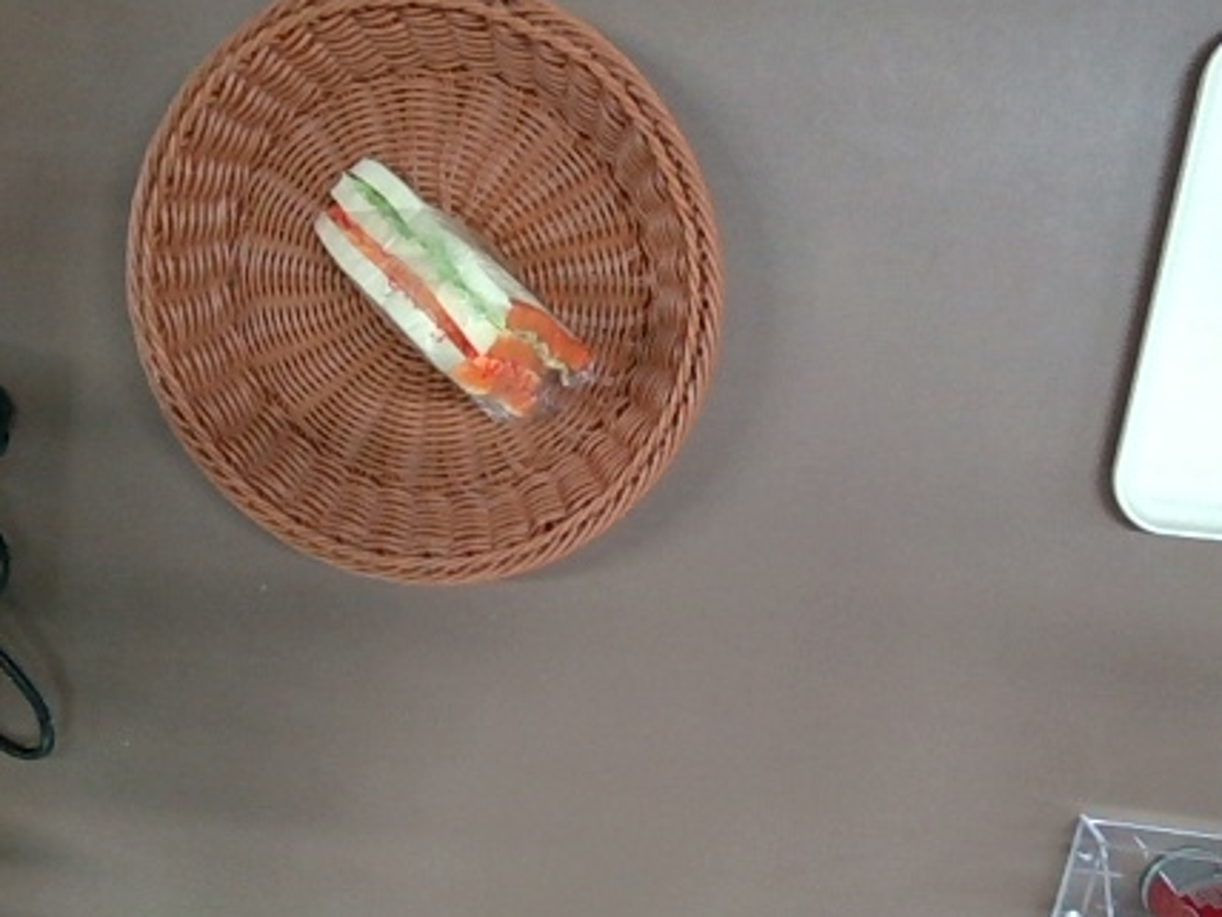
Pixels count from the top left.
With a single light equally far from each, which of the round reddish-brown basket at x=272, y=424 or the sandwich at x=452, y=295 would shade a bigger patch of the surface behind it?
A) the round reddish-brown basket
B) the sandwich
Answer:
A)
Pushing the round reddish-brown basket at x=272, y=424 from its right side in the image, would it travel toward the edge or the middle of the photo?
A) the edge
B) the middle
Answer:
A)
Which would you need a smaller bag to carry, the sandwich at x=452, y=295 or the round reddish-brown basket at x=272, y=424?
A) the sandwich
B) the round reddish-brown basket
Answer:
A)
